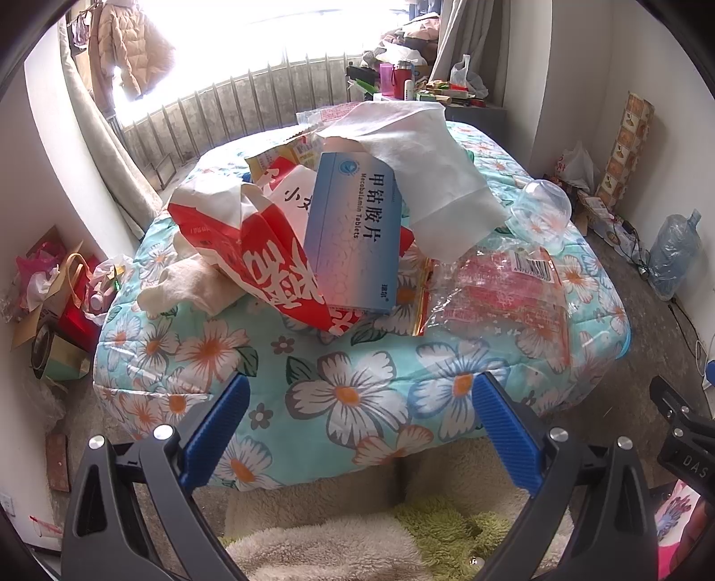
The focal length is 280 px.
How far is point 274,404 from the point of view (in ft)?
0.546

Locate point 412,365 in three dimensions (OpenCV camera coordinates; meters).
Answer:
(0.037, 0.043, 0.178)

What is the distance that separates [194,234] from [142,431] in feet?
0.592

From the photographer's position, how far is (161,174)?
1.531m

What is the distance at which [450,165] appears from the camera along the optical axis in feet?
0.758

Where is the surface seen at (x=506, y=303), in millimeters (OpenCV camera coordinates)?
(117, 2, 192)

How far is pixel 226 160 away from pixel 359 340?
454 millimetres

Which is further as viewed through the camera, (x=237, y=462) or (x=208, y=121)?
(x=208, y=121)

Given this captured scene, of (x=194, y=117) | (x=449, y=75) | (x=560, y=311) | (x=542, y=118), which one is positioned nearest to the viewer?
(x=560, y=311)

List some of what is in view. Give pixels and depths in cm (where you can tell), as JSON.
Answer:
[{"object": "red-and-white paper bag", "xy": [267, 264], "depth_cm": 14.8}, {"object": "floral quilt", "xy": [357, 402], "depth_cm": 16.4}, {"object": "crinkly clear plastic wrapper", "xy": [505, 291]}, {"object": "blue medicine box", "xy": [352, 233], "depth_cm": 19.7}, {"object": "big white tissue sheet", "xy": [428, 170], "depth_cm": 21.4}, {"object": "clear plastic dome cup", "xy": [542, 207]}]

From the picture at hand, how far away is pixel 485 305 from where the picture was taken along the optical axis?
195 millimetres

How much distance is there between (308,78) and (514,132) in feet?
5.268

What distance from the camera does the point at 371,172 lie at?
0.204 metres

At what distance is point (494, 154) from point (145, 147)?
101.81 inches

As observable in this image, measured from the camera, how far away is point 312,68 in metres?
1.568

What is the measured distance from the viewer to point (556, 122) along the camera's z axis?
87.8 cm

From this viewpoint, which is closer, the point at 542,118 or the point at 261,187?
the point at 261,187

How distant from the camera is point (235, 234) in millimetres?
130
